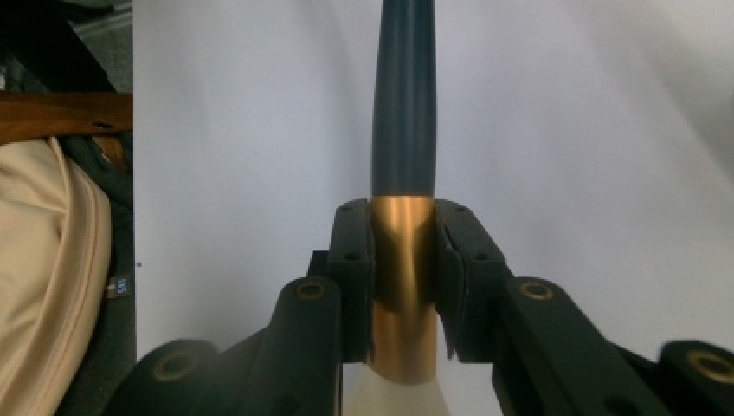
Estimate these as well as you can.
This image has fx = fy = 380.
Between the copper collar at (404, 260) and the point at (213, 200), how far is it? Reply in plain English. The copper collar at (404, 260) lies at a distance from the point at (213, 200) of about 0.133 m.
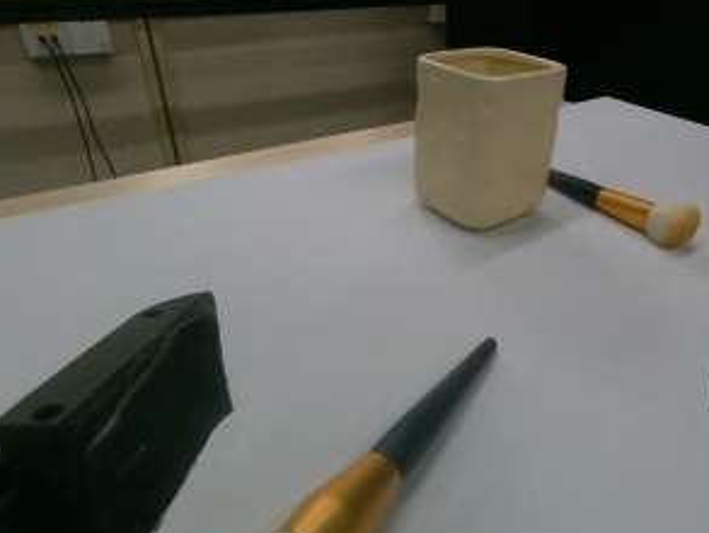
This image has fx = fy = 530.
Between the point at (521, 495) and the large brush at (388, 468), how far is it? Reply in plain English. The point at (521, 495) lies at a distance from the large brush at (388, 468) of about 0.054 m.
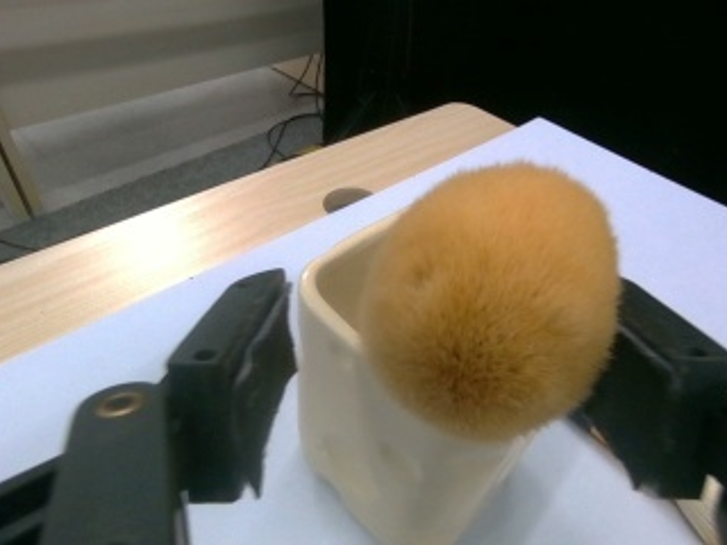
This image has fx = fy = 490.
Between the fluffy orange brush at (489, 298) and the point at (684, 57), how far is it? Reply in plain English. The fluffy orange brush at (489, 298) lies at a distance from the point at (684, 57) of about 0.778 m.
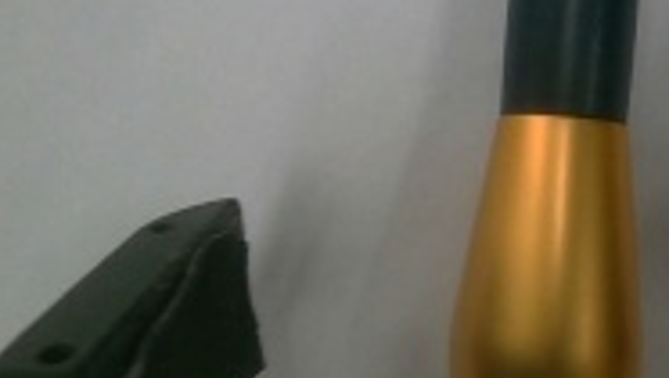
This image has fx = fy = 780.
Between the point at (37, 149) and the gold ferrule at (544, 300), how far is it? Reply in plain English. The point at (37, 149) lies at a distance from the gold ferrule at (544, 300) of about 0.078 m.
